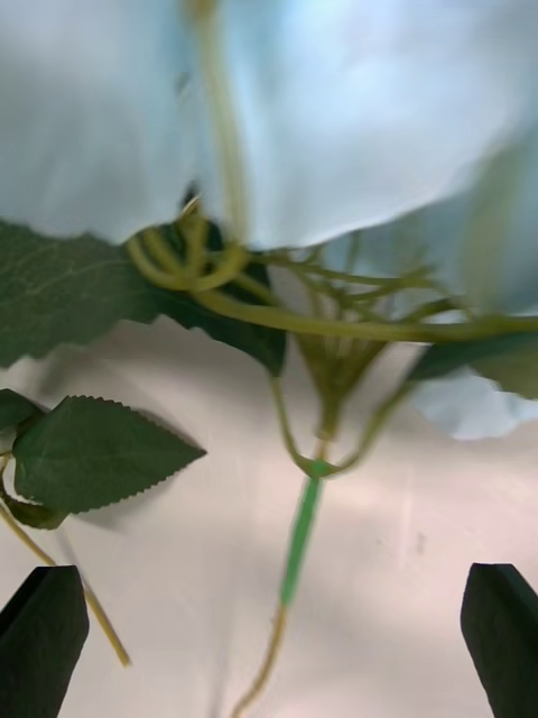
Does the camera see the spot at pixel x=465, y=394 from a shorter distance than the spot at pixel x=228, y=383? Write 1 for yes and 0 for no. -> 1
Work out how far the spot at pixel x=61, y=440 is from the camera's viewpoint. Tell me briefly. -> Roughly 156 mm from the viewpoint.
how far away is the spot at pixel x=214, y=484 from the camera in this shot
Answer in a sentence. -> The depth is 166 mm.
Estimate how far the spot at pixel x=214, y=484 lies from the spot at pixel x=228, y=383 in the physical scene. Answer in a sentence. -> My estimate is 40 mm.
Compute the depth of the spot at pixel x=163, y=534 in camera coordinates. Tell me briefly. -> About 178 mm from the camera.
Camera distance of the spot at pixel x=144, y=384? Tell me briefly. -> Estimated at 167 mm.
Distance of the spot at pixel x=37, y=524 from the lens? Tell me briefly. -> Depth: 163 mm.
